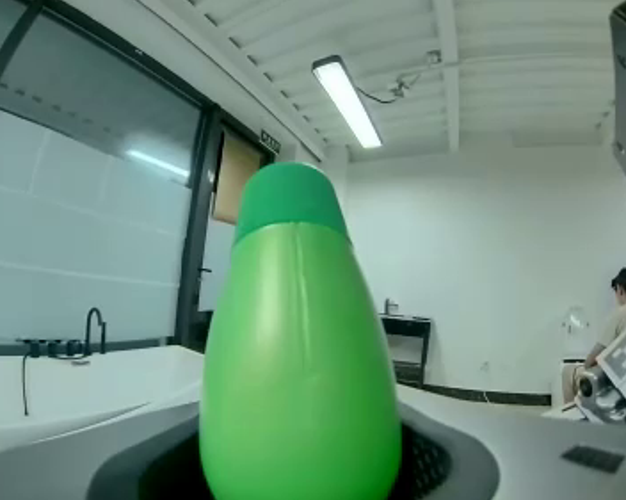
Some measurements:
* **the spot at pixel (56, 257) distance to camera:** 1.1 meters
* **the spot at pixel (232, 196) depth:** 2.3 meters
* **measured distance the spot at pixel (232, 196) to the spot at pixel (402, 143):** 2.0 meters
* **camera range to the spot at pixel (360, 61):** 1.8 meters
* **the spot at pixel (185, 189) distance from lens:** 1.9 meters
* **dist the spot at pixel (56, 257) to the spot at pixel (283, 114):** 2.1 meters
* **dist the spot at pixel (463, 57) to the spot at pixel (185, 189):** 2.4 meters
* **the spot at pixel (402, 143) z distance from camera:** 2.9 meters
